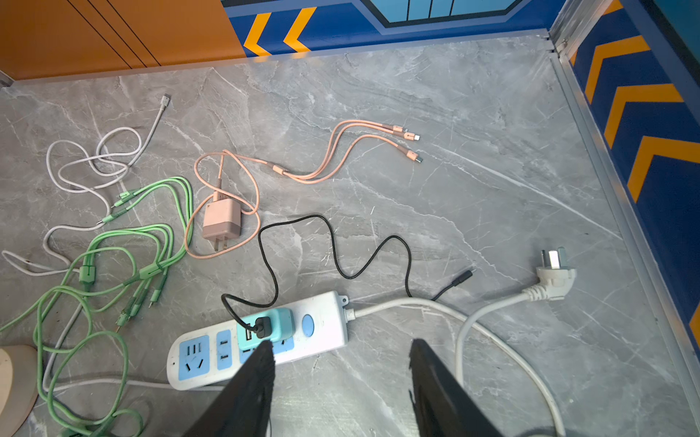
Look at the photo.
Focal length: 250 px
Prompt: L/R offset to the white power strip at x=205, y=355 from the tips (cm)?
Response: 14.5 cm to the left

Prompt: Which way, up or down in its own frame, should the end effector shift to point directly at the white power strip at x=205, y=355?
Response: down

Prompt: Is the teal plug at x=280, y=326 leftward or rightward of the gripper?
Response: left

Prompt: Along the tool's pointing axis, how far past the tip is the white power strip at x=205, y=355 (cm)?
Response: roughly 10.4 cm

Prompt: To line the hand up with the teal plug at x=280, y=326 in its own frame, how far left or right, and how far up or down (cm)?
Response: 5.6 cm to the left; 9.3 cm down

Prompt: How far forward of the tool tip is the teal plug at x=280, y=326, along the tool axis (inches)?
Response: roughly 3.5 in

